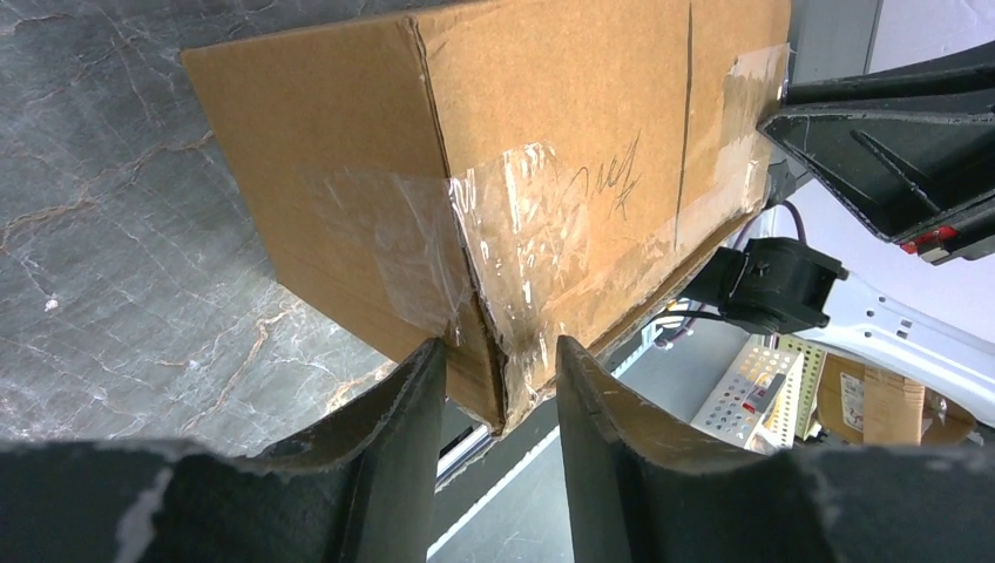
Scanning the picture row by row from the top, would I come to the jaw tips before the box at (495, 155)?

no

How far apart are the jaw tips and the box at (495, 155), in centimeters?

5.8 centimeters

